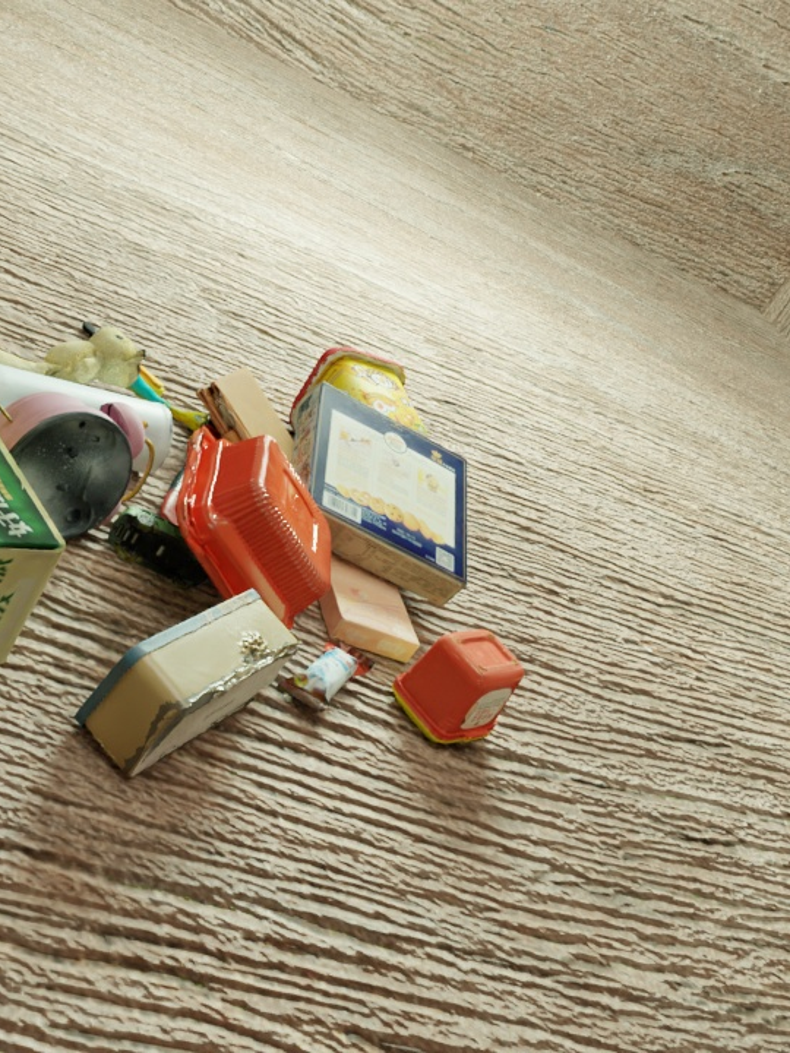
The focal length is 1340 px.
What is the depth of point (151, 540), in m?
1.102
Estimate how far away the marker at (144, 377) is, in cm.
139.3
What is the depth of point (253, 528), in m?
1.087
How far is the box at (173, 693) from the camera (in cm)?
95.1
